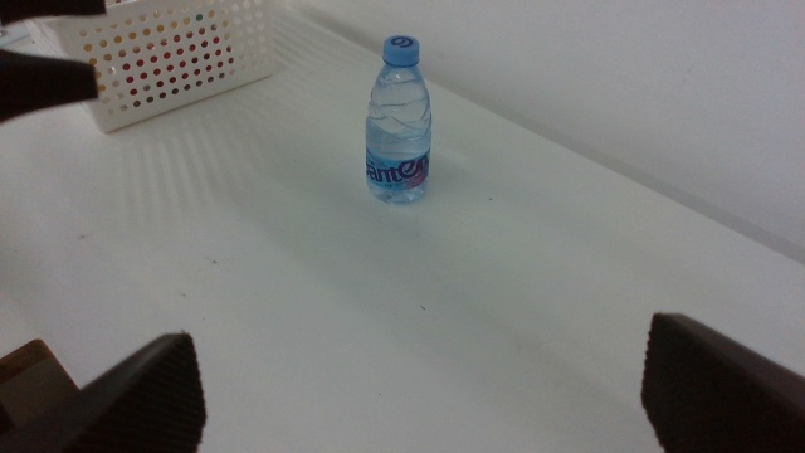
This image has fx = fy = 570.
Query: How far should you strafe to line up with the bottle at [398, 117]?
Result: 1.1 cm to the left
Query: How much does the wrist need to advance for the fingertips to be even with the bottle at [398, 117]?
Result: approximately 41.9 cm
